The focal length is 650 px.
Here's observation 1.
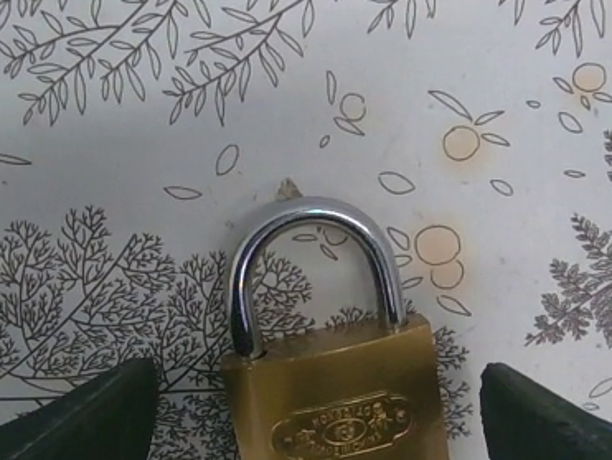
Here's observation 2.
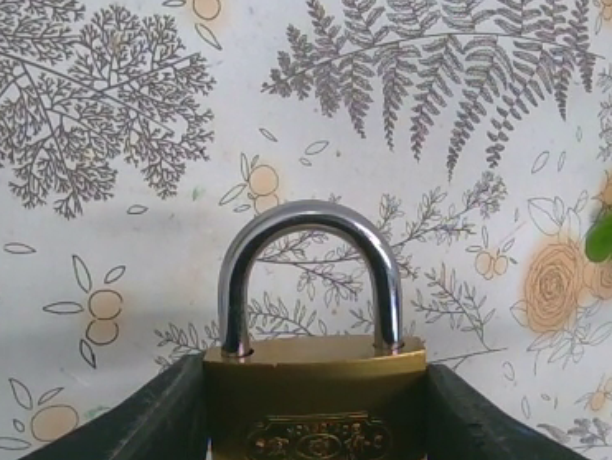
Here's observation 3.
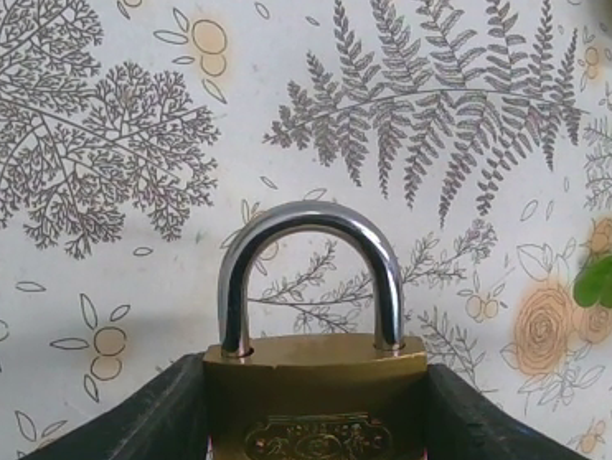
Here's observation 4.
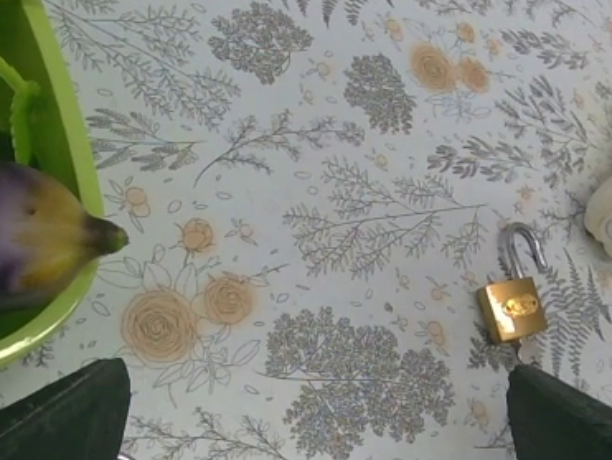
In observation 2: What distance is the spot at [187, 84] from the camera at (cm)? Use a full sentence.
The camera sees the spot at [187, 84] at a depth of 19.0 cm.
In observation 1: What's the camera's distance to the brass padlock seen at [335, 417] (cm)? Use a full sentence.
The z-distance from the camera to the brass padlock seen at [335, 417] is 13.7 cm.
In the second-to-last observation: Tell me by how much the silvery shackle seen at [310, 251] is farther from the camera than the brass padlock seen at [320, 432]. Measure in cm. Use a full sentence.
Along the optical axis, the silvery shackle seen at [310, 251] is offset behind the brass padlock seen at [320, 432] by 9.4 cm.
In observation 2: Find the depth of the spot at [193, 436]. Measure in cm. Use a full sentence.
Measured from the camera, the spot at [193, 436] is 12.9 cm away.
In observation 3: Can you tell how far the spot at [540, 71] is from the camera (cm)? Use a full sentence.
The range from the camera to the spot at [540, 71] is 27.6 cm.
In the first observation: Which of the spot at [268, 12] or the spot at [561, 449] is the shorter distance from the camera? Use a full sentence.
Checking the spot at [268, 12] against the spot at [561, 449], the one with less depth is the spot at [561, 449].
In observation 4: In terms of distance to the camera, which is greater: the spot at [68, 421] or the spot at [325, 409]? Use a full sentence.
Of the two, the spot at [68, 421] and the spot at [325, 409], the farther is the spot at [325, 409].
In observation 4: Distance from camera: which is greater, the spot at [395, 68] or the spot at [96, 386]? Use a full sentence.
Comparing the spot at [395, 68] with the spot at [96, 386], the object at greater depth is the spot at [395, 68].
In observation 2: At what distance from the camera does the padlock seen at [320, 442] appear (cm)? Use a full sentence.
From where the picture was taken, the padlock seen at [320, 442] is about 13.3 cm away.
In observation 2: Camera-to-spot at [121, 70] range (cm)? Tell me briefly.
The depth of the spot at [121, 70] is 18.0 cm.
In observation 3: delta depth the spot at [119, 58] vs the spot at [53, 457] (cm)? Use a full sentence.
Taking the spot at [53, 457] as the reference, the spot at [119, 58] is farther away by 10.2 cm.
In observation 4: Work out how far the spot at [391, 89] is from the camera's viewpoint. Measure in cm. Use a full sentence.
Along the camera's viewing axis, the spot at [391, 89] is 46.7 cm out.
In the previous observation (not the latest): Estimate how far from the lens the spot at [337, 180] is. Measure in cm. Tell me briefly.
The spot at [337, 180] sits 22.8 cm from the camera.
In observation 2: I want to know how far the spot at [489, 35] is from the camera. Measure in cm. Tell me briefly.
The depth of the spot at [489, 35] is 24.7 cm.
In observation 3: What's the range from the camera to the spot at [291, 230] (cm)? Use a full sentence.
Seen from the camera, the spot at [291, 230] lies at a depth of 12.9 cm.
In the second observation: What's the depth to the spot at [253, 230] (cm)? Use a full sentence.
The spot at [253, 230] lies at roughly 14.0 cm from the camera.
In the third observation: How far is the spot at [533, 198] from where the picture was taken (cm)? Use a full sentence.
The distance from the camera to the spot at [533, 198] is 28.1 cm.
